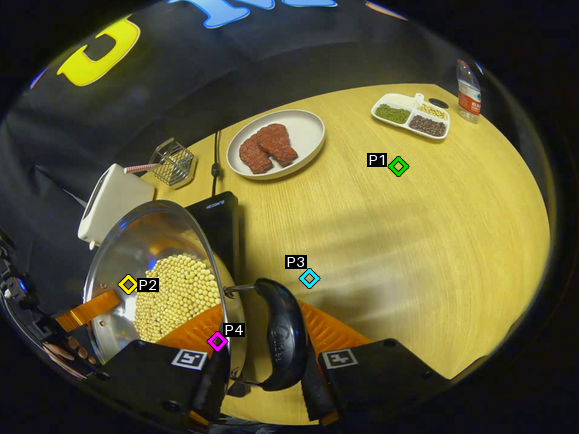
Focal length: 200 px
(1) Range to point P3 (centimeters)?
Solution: 22.9 cm.
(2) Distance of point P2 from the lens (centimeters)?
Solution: 18.5 cm.
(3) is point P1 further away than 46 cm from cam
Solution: No.
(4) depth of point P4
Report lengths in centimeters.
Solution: 7.5 cm.
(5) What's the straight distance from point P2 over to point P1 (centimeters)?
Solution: 44.8 cm.
